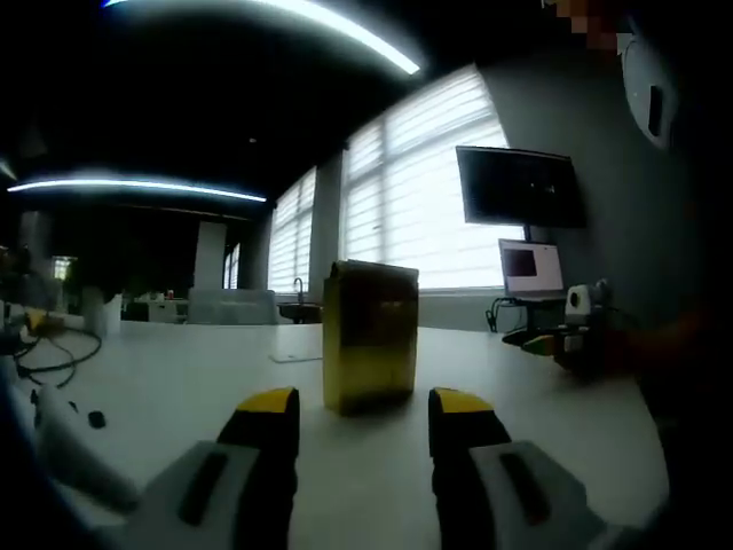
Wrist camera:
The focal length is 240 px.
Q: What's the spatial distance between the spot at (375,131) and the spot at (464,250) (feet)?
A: 5.4 feet
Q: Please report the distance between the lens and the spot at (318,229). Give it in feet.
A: 9.4 feet
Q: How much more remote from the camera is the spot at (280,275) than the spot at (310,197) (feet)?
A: 2.1 feet
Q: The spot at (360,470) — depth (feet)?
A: 0.5 feet
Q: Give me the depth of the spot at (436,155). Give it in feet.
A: 5.2 feet
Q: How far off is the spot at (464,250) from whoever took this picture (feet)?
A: 4.6 feet
